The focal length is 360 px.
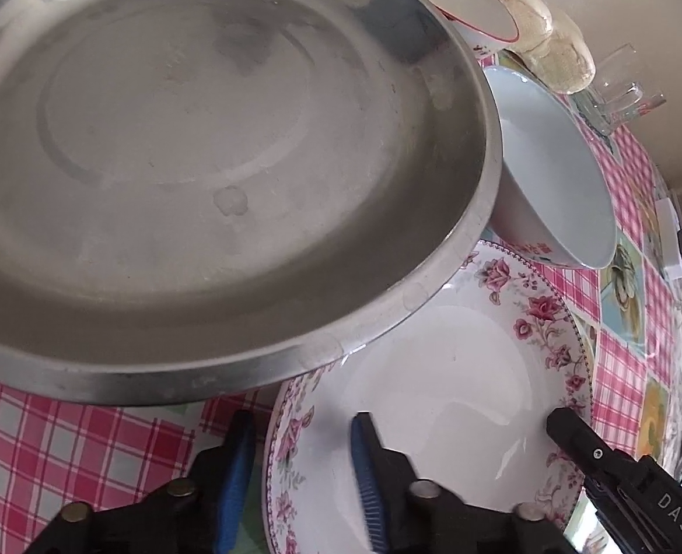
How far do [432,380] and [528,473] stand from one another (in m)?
0.087

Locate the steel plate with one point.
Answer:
(178, 161)

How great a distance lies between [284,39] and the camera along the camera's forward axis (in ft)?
0.445

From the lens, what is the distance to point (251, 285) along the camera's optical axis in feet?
0.328

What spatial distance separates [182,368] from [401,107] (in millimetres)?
131

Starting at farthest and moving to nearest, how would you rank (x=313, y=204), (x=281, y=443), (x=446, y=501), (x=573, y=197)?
(x=573, y=197) → (x=313, y=204) → (x=281, y=443) → (x=446, y=501)

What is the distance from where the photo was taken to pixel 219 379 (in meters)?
0.063

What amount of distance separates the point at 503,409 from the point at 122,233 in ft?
0.580

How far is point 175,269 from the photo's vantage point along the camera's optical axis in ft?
0.315

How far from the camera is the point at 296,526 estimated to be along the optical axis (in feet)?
0.316

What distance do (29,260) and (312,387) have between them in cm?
10.3

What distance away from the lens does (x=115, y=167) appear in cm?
9.6

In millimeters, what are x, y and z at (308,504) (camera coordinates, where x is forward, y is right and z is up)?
(106, -10, -79)

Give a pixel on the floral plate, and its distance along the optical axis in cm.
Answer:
(445, 412), 14.2 cm

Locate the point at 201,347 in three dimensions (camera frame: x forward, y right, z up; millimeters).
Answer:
(67, -28, -14)

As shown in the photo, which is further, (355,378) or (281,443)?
(355,378)

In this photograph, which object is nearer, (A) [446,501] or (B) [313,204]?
(A) [446,501]

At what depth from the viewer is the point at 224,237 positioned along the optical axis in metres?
0.103

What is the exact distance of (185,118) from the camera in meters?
0.110
